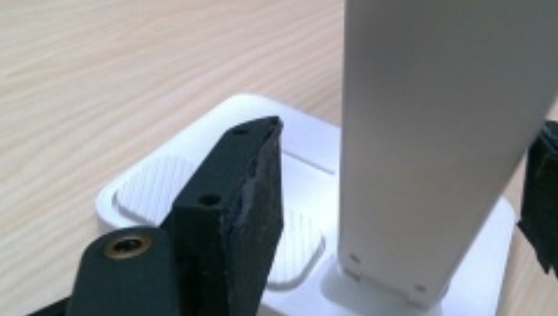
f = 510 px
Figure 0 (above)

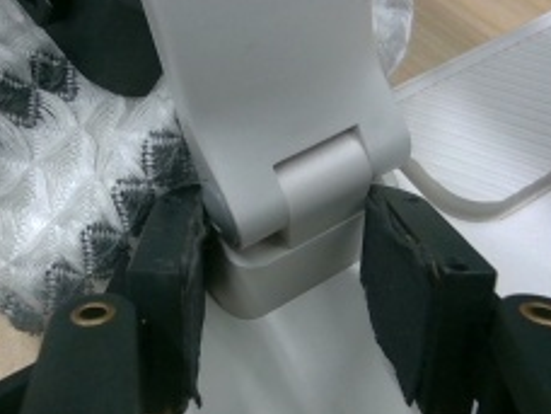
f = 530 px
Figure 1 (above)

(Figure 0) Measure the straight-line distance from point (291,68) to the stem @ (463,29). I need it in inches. 10.6 in
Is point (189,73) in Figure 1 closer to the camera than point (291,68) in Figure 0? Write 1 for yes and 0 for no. 1
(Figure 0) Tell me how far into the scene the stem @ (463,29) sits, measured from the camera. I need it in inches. 3.4 in
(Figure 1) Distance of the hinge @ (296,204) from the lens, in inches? 3.4 in
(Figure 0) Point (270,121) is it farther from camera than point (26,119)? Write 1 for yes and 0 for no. 0
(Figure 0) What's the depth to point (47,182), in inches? 10.1 in
